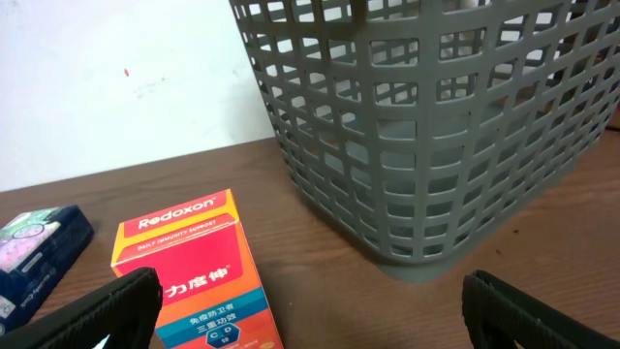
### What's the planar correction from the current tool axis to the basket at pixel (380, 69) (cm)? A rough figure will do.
right: 4 centimetres, up: 5 centimetres

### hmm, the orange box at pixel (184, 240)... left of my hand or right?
left

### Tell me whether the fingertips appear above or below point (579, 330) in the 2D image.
above

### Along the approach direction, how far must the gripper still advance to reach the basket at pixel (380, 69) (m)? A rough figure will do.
0.10 metres

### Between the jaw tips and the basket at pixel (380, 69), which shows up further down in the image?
the jaw tips

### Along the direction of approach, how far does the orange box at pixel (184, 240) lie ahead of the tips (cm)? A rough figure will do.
6 centimetres

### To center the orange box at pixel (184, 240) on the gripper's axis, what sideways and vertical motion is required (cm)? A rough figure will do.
left: 7 centimetres, down: 3 centimetres

